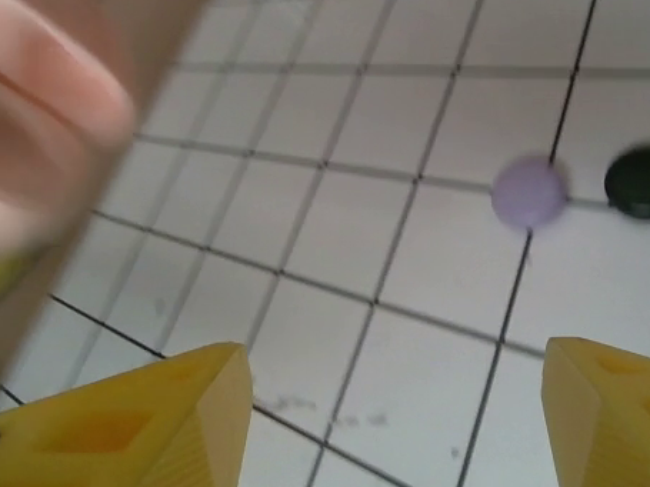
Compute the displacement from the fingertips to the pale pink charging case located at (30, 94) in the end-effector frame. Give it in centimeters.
6.4 left / 3.9 up / 2.4 forward

